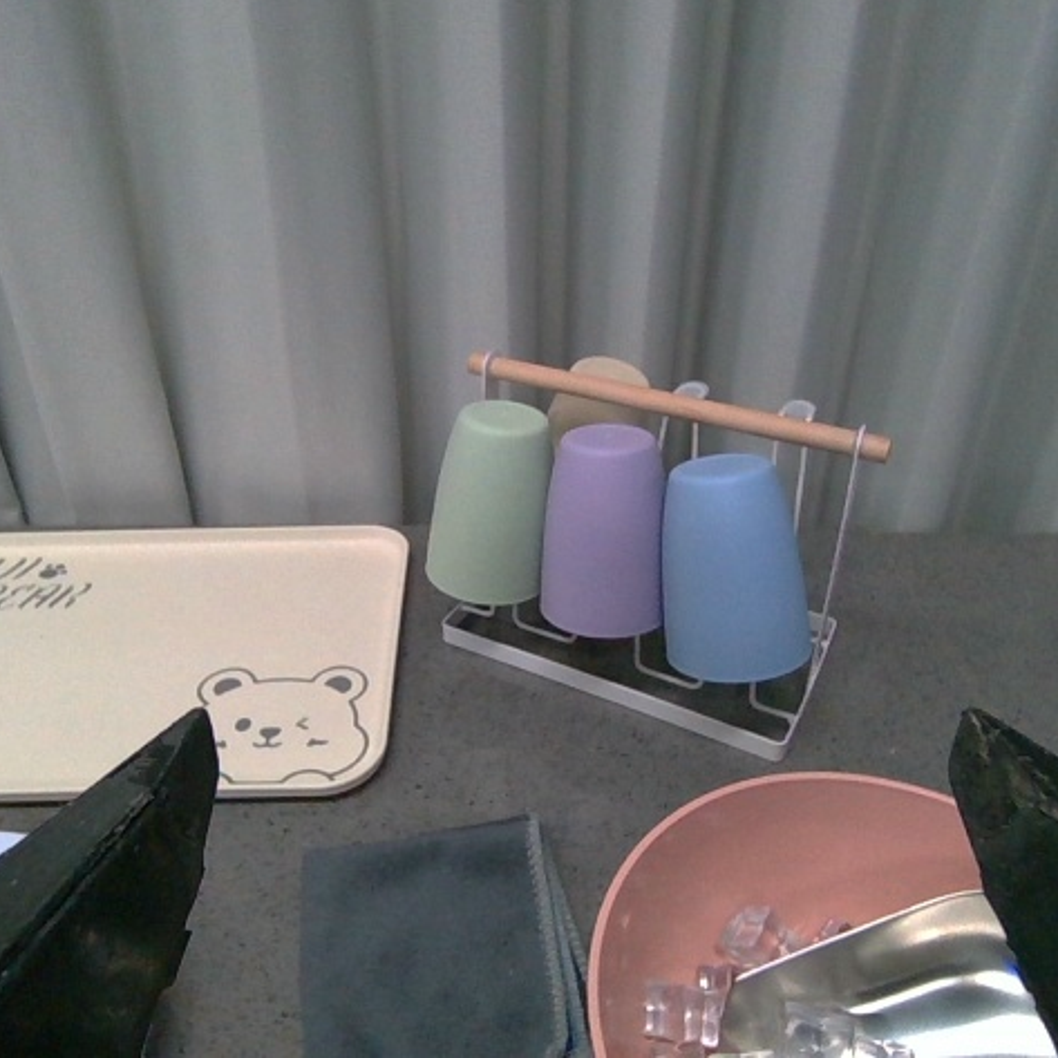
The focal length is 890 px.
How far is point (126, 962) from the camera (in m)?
0.080
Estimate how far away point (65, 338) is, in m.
0.652
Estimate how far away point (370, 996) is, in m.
0.377
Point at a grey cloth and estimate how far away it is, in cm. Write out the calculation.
Position in the image: (435, 945)
Endpoints: (300, 936), (578, 936)
Size in the image = 578 - 300 = 278 px
True size ≈ 12.6 cm
Depth = focal length · true size / size in the image = 890 · 12.6 / 278 = 40.3 cm
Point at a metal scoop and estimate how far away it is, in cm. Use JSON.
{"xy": [828, 951], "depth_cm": 32.5}
